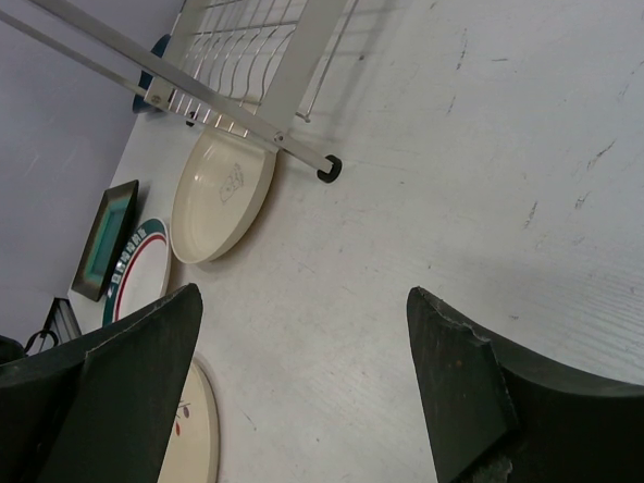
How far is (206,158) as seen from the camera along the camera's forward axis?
54.5cm

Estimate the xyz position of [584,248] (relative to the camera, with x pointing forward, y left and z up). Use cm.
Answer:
(20.4, -12.7, -0.3)

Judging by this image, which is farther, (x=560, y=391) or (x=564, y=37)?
(x=564, y=37)

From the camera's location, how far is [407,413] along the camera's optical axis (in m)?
0.24

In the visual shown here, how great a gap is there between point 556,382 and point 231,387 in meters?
0.35

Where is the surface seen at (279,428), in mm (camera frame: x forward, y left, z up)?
(319, 33, -141)

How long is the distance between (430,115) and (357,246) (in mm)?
107

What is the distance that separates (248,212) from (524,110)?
0.822ft

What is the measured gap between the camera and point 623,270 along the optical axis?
18.9cm

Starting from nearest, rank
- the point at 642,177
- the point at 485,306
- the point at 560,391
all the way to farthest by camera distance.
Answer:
the point at 560,391
the point at 642,177
the point at 485,306

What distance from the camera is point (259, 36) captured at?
1.841 ft

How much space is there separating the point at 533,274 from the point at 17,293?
104.4cm

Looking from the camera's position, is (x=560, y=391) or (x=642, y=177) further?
(x=642, y=177)

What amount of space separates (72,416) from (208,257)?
367 mm

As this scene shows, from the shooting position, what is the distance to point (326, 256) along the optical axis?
339 millimetres

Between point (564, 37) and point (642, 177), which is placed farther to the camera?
point (564, 37)

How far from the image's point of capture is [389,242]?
29.5 cm

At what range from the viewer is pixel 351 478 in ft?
0.85

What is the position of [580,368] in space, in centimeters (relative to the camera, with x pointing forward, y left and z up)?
(19.0, -11.7, -5.7)

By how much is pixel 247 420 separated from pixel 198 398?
0.230 ft

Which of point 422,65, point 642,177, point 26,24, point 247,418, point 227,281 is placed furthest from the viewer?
point 26,24

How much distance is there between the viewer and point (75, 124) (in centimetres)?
90.7

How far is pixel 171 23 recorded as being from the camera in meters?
0.97
